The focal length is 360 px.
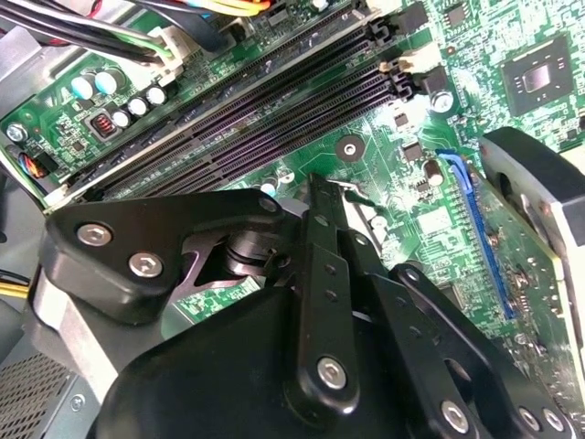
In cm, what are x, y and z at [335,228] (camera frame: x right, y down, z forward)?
(1.5, 0.4, 12.3)

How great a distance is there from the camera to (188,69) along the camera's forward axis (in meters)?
0.137

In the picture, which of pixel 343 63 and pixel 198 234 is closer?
pixel 198 234

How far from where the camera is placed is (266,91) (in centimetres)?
13.4

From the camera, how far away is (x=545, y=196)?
0.090 m

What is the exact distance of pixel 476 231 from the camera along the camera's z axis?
16.5cm

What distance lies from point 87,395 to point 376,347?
13.3cm

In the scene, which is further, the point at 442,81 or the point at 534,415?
the point at 442,81

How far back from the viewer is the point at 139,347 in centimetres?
7.1

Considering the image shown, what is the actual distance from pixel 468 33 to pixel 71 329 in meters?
0.148

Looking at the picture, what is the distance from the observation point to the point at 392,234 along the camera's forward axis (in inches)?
6.94

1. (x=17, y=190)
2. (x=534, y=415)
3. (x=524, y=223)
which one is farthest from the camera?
(x=17, y=190)

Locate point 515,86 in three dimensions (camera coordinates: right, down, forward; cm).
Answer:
(8.4, -4.9, 13.4)

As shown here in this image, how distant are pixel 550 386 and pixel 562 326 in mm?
89

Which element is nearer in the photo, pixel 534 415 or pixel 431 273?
pixel 534 415

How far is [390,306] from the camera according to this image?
0.089 metres

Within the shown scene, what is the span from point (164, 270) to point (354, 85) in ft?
0.315

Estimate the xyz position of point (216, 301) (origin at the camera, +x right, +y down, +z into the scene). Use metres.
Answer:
(-0.043, 0.048, 0.207)

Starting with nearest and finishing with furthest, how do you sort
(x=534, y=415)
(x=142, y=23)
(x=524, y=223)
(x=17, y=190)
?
(x=534, y=415)
(x=524, y=223)
(x=142, y=23)
(x=17, y=190)

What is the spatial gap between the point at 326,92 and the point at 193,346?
0.338 ft

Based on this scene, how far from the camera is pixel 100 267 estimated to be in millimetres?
68

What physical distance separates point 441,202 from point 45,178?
18.3 cm

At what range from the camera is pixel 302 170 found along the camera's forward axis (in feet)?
0.521
